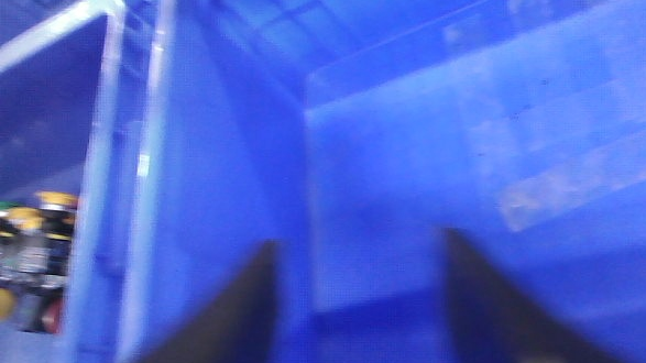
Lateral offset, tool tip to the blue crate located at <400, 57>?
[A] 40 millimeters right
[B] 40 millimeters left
A

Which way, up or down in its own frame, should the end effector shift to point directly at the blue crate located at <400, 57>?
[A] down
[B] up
A

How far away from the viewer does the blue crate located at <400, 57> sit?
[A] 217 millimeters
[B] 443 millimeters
B

